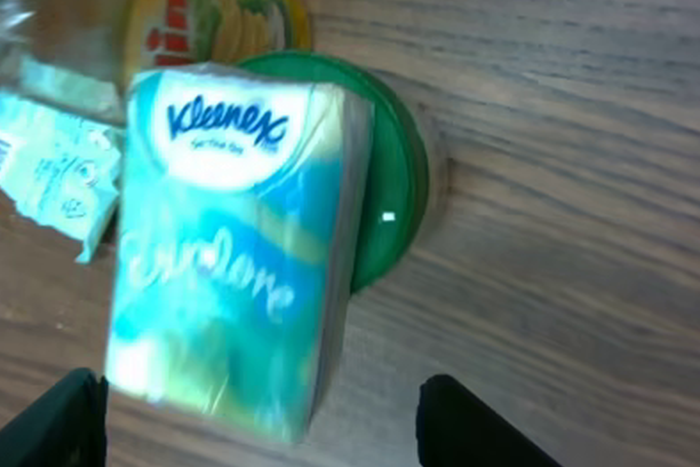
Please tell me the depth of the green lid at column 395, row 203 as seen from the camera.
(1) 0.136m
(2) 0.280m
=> (1) 0.136m
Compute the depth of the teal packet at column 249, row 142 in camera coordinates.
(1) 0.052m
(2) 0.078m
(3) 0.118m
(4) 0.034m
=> (3) 0.118m
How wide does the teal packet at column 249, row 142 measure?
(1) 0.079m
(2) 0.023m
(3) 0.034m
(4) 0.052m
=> (4) 0.052m
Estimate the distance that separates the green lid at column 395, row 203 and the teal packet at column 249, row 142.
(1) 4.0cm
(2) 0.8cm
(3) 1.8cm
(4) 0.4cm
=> (1) 4.0cm
